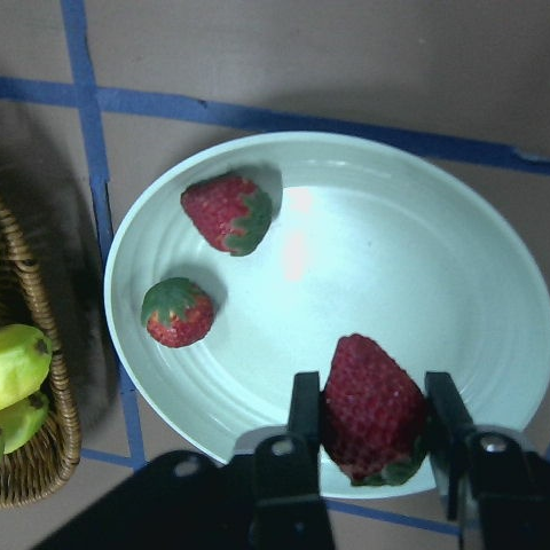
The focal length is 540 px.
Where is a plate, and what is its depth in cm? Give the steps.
Location: (380, 249)
Edge pixels: (105, 313), (535, 265)
Span in the image = √((535 − 105)² + (313 − 265)²) = 433 px
Physical span ≈ 18.5 cm
Depth = focal length × physical span / span in the image = 540 × 18.5 / 433 = 23.1 cm
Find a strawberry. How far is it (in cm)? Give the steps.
Location: (374, 409)
Edge pixels: (373, 484), (376, 343)
Span in the image = √((376 − 373)² + (484 − 343)²) = 141 px
Physical span ≈ 3.8 cm
Depth = focal length × physical span / span in the image = 540 × 3.8 / 141 = 14.6 cm
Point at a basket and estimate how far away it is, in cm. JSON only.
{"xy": [40, 466], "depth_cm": 31.1}
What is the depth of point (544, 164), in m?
0.206
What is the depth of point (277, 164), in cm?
20.5
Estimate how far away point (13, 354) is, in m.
0.221
